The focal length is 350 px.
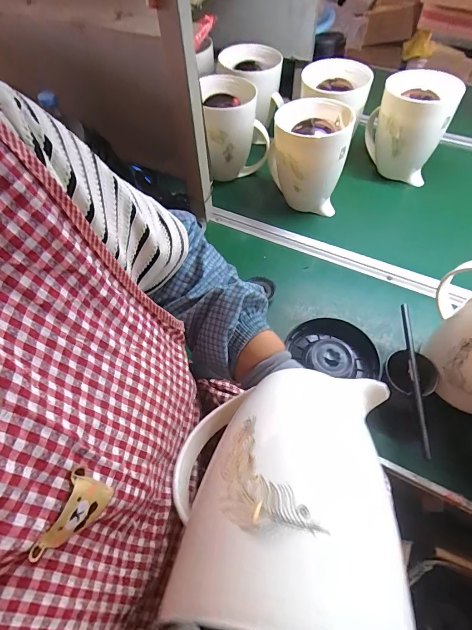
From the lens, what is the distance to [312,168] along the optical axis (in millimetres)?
677

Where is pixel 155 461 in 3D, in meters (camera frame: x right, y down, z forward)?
(-0.063, 0.113, 0.271)

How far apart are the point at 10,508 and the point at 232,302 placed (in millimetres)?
243

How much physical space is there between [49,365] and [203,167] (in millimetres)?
580

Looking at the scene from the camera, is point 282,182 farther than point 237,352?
Yes

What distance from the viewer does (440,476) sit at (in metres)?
0.528

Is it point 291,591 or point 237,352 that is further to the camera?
point 237,352

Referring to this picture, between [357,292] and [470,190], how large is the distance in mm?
389

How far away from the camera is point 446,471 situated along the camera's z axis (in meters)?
0.531

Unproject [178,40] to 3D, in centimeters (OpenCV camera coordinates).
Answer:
(-8.4, -40.2, 51.2)

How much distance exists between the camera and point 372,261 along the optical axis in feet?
2.230

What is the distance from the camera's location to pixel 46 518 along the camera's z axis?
18.2 centimetres

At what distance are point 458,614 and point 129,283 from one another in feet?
2.157

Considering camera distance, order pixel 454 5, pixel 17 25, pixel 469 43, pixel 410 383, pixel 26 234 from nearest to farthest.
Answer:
pixel 26 234 < pixel 410 383 < pixel 17 25 < pixel 454 5 < pixel 469 43

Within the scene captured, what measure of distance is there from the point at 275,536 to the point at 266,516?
11 millimetres

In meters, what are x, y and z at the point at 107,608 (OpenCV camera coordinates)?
(-0.082, 0.186, 0.222)

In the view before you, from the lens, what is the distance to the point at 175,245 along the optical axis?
14.42 inches

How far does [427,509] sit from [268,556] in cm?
43.8

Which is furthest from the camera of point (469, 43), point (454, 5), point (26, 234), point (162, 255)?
point (469, 43)

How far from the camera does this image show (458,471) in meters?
0.528

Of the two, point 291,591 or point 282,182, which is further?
point 282,182

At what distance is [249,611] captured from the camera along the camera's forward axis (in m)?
0.167

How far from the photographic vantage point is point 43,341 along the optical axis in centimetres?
20.9
